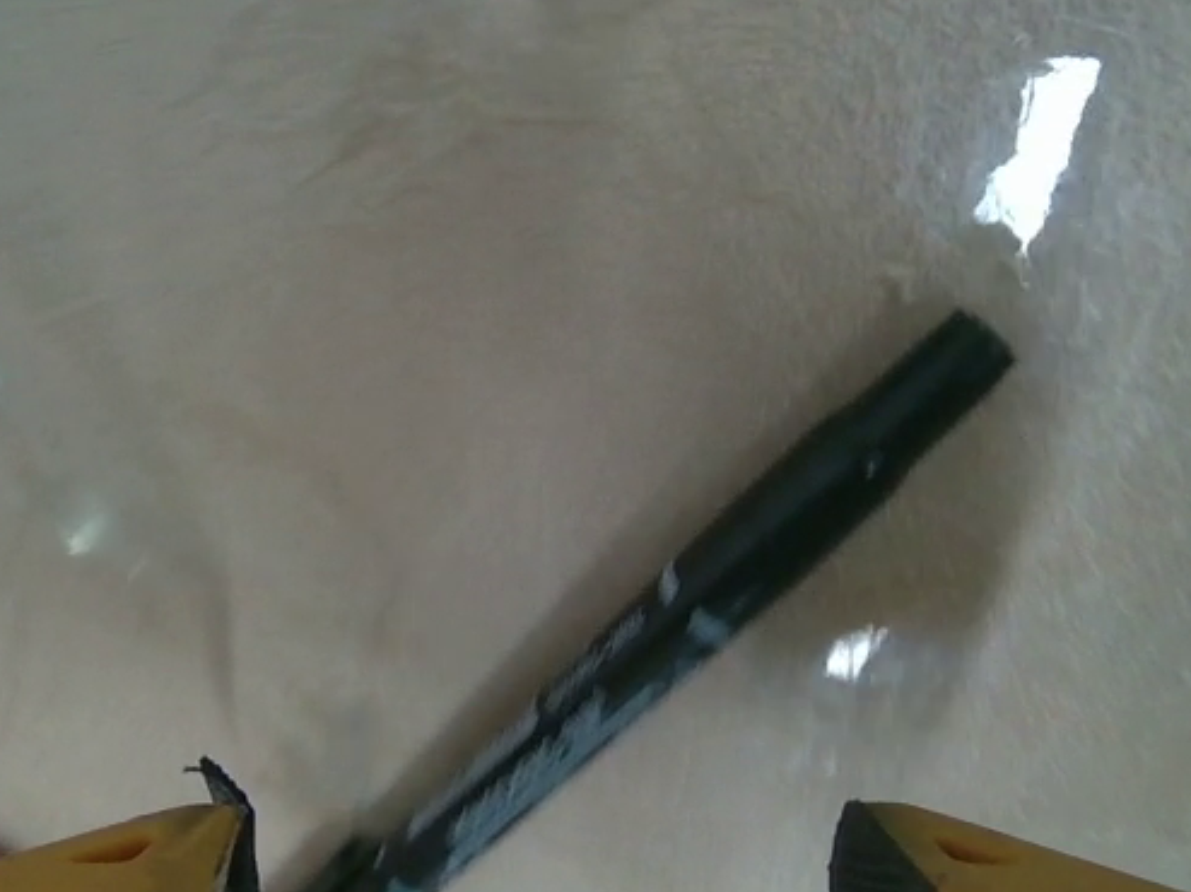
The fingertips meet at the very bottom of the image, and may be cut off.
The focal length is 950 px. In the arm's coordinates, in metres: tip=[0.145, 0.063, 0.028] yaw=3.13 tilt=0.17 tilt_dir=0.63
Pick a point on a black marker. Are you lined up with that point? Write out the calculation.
Black marker: at (664, 635)
Where the gripper would land: (560, 754)
Error right in the image ≈ 0.010 m
Error up in the image ≈ 0.018 m
Image right, in the arm's axes = (cos(yaw), sin(yaw)) = (cos(3.13), sin(3.13)) = (-1.000, 0.012)
Image up, in the arm's axes = (-sin(yaw), cos(yaw)) = (-0.012, -1.000)
Move = error right × image right + error up × image up = 0.010 × (-1.000, 0.012) + 0.018 × (-0.012, -1.000) = (-0.010, -0.018) m
New position = tip + move = (0.145, 0.063) + (-0.010, -0.018) = (0.135, 0.045) m
Length of the move = √((-0.010)² + (-0.018)²) = 0.021 m
Lined up (within 0.02 m)? 0.021 ≥ 0.02, so no
